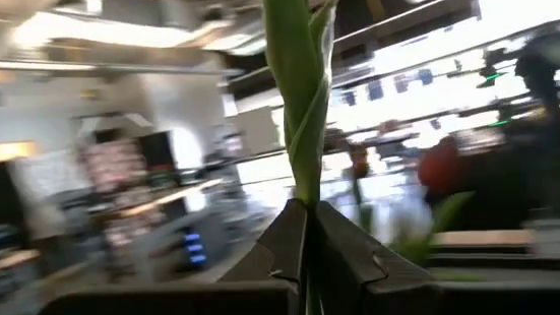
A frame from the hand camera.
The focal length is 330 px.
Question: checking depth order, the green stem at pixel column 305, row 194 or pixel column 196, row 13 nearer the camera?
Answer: the green stem at pixel column 305, row 194

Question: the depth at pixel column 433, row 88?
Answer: 13.0 ft

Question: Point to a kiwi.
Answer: There isn't a kiwi in this view.

